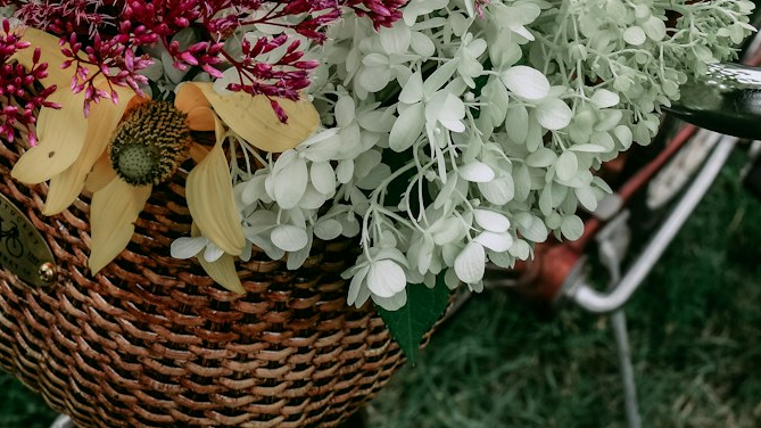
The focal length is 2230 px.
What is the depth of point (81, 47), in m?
0.954
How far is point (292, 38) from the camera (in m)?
0.971
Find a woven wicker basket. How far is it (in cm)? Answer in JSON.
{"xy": [140, 328], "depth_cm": 106.9}
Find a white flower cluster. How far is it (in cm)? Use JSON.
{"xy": [493, 100], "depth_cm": 98.5}
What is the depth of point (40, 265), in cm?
109.2
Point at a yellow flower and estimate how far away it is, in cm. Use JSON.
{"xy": [154, 157], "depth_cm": 98.5}
